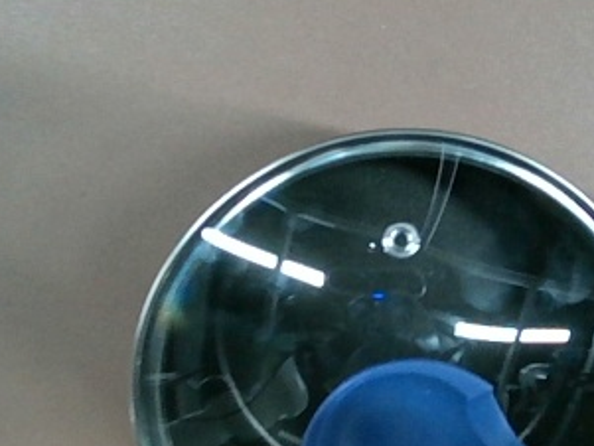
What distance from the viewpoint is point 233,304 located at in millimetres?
260

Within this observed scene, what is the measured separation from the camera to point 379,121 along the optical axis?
0.31 m

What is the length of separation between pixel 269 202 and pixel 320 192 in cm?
1.7

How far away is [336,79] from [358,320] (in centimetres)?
10.1

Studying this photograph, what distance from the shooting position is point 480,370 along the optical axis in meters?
0.26

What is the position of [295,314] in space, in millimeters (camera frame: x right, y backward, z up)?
(0, -268, -32)

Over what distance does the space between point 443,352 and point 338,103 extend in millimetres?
110

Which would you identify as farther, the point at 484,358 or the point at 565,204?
the point at 484,358

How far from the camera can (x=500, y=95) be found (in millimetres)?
304

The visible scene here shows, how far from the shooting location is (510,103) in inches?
11.99

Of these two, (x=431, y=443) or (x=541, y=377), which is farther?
(x=541, y=377)

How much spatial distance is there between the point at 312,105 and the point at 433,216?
8.0 cm

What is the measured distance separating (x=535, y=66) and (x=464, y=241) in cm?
8.9

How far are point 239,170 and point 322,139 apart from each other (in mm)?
36

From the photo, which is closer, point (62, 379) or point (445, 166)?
point (445, 166)

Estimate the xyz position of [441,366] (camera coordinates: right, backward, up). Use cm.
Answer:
(3.7, -19.1, -3.7)

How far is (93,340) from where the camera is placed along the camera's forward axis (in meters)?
0.34

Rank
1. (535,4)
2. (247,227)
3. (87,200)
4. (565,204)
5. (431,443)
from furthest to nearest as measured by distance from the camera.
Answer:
1. (87,200)
2. (535,4)
3. (247,227)
4. (565,204)
5. (431,443)

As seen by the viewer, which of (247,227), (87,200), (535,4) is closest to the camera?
(247,227)

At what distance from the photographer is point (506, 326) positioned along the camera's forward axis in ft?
0.85

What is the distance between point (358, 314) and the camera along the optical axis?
0.27 m

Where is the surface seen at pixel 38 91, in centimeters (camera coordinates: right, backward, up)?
(-9.9, -32.2, 5.0)

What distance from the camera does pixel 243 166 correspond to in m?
0.32
